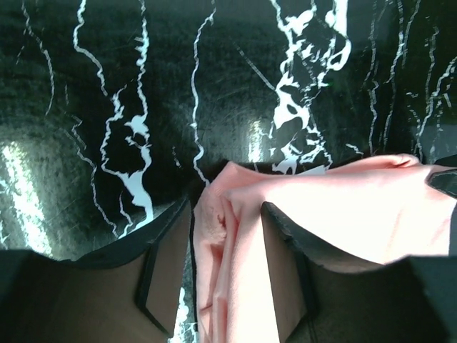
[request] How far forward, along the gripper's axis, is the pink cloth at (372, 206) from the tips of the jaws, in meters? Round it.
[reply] Roughly 0.04 meters.
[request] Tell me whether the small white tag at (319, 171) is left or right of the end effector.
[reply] Right.
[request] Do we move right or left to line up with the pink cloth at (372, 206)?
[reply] Right.
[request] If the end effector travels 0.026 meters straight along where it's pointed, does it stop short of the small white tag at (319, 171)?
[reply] Yep.
